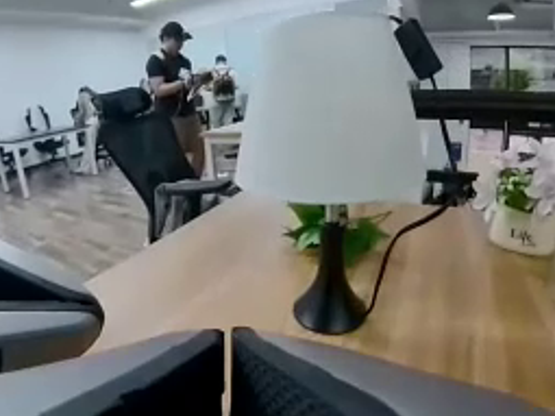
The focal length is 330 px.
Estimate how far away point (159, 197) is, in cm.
145.3
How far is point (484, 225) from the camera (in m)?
0.62
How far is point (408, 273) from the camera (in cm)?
50.1
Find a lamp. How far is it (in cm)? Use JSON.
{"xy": [334, 118], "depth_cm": 28.7}
